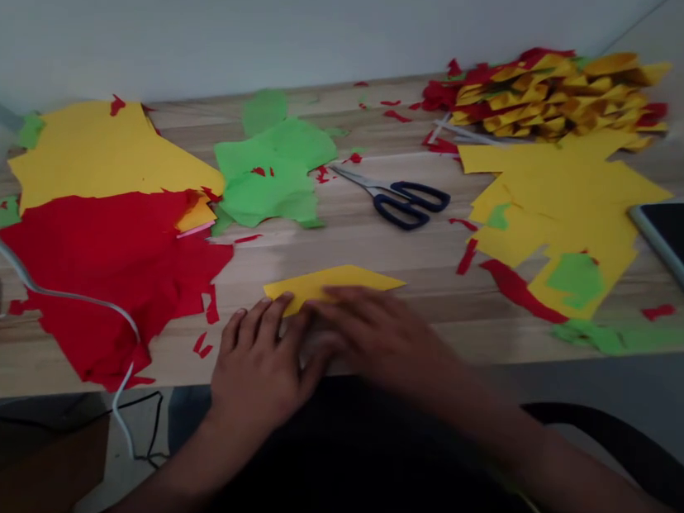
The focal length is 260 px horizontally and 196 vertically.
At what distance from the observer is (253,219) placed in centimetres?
31.7

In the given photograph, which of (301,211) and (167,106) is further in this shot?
(167,106)

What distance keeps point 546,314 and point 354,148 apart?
0.353 m

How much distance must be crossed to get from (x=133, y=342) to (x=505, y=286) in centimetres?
41.1

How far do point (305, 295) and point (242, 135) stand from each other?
34.4 centimetres

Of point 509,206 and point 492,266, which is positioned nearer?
point 492,266

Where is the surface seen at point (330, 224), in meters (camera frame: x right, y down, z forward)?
(-0.017, -0.055, 0.336)

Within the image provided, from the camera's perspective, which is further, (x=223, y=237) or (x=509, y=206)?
(x=509, y=206)

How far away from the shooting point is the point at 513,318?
0.319 meters

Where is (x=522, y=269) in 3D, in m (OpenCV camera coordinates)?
(0.195, 0.018, 0.352)

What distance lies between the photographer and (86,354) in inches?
8.29

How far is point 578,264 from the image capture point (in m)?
0.363

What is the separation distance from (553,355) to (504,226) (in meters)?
0.186

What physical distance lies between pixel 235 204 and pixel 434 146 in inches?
12.37

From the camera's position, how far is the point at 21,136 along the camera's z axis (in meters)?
0.320

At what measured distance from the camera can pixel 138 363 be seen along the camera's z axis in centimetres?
23.7

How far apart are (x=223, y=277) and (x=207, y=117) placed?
37.1 cm

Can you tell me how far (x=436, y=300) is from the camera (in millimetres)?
316

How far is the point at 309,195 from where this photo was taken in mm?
340

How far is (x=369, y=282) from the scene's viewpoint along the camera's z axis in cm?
31.3

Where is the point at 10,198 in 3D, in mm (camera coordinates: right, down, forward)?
(-494, -116, 278)
